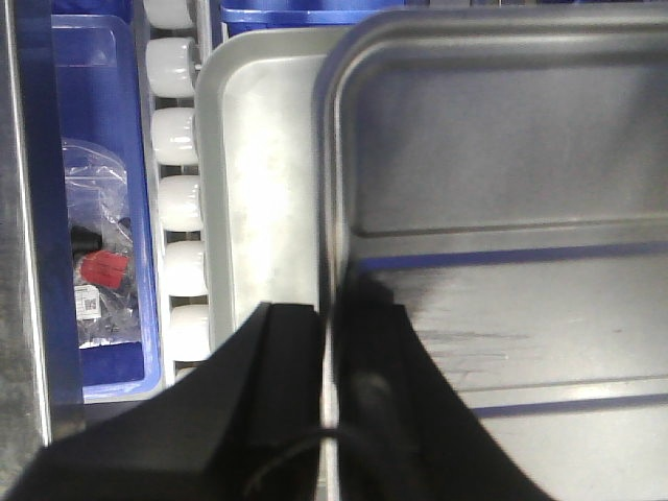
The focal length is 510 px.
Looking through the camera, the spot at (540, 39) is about 4.4 inches away.
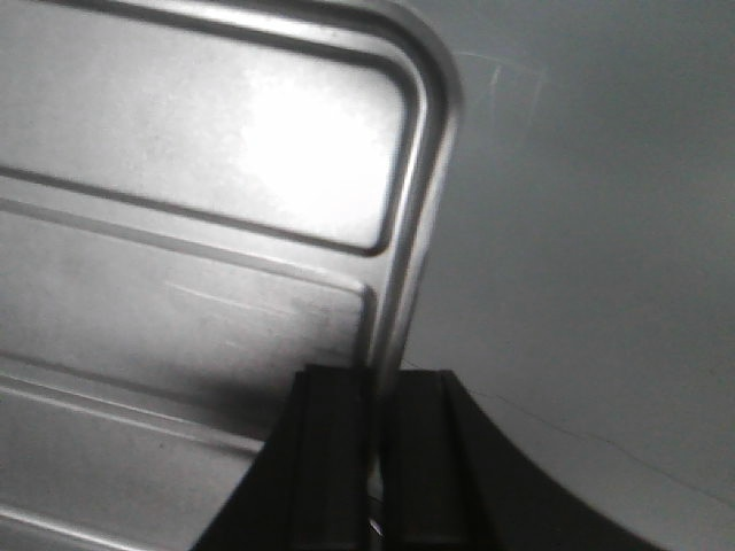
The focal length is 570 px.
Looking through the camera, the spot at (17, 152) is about 4.5 inches away.
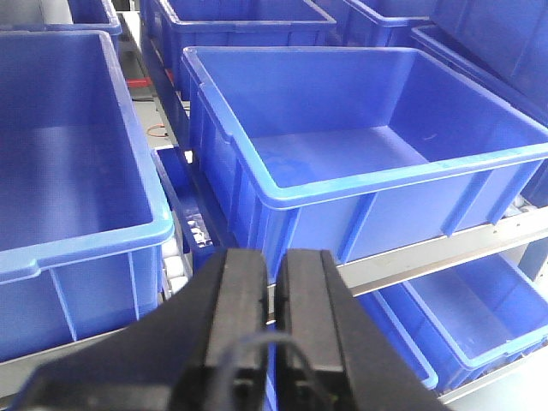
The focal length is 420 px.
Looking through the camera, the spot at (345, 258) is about 22.1 inches away.
